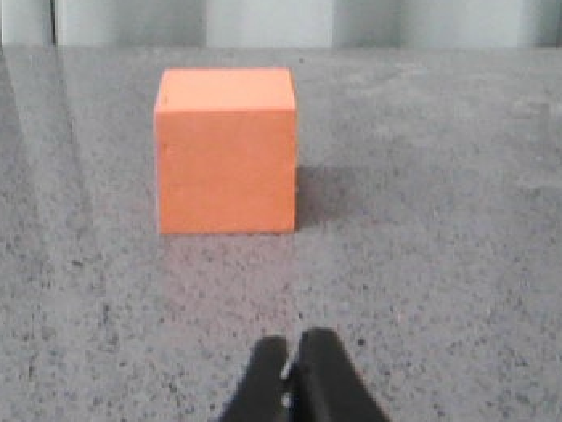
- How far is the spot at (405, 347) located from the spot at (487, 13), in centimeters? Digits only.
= 45.4
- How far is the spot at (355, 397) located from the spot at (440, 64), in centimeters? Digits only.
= 55.4
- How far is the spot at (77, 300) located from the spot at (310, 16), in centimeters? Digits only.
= 41.7
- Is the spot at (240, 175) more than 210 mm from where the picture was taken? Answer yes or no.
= yes
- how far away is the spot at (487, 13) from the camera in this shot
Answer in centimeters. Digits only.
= 66.0
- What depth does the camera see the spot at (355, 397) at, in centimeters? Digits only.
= 9.3
